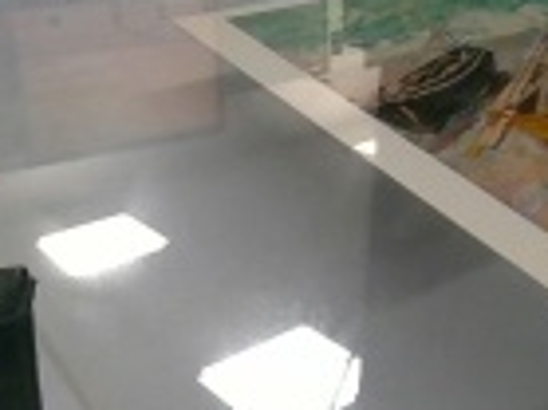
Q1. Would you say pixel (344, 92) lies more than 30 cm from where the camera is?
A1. No.

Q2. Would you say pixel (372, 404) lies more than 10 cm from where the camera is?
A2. Yes.

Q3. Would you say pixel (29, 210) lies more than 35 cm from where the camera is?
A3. No.

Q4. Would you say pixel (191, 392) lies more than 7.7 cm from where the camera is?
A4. Yes.

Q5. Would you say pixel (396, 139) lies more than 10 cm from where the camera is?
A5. Yes.

